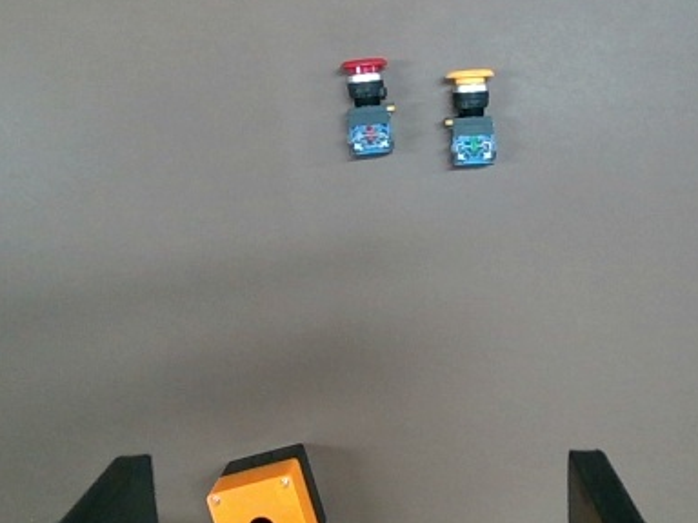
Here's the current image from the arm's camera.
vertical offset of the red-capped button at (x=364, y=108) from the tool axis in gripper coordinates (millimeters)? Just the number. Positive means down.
-94
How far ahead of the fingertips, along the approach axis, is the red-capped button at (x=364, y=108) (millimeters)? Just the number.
415
